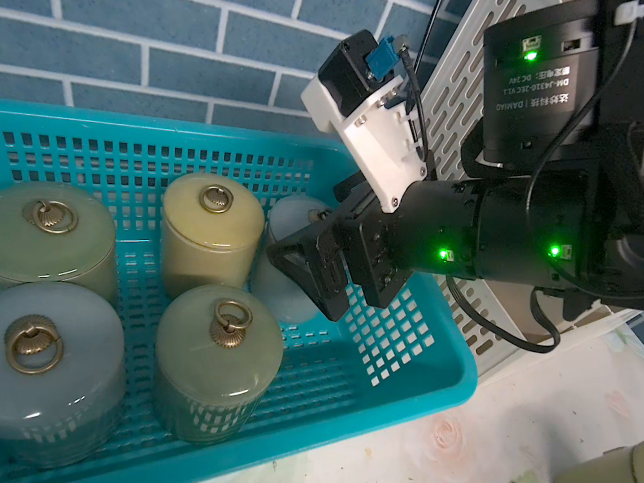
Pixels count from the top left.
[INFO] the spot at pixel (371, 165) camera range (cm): 22
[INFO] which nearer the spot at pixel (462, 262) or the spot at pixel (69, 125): spot at pixel (462, 262)
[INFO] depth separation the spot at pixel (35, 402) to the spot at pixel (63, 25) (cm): 14
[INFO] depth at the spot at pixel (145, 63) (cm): 35
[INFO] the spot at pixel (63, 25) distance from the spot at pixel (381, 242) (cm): 30
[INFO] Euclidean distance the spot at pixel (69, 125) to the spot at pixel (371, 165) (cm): 23
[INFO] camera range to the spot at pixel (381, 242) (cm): 23
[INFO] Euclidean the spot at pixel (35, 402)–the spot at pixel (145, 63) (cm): 28
